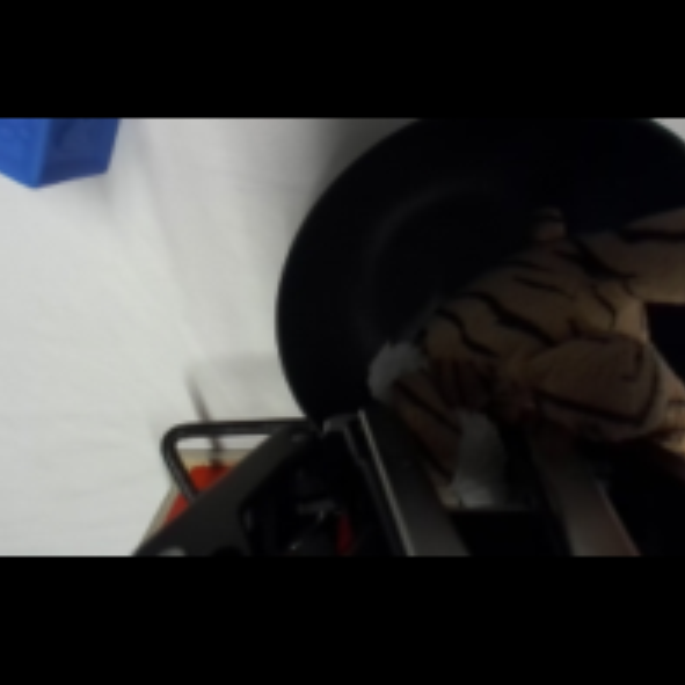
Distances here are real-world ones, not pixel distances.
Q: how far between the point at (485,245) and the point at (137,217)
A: 18.1 cm
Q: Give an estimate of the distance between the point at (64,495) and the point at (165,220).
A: 23.7 cm
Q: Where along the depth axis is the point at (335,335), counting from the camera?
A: 21.2 cm
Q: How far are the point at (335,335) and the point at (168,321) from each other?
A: 10.5 cm
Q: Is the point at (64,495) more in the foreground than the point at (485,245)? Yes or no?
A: No
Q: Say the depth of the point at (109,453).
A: 29.3 cm
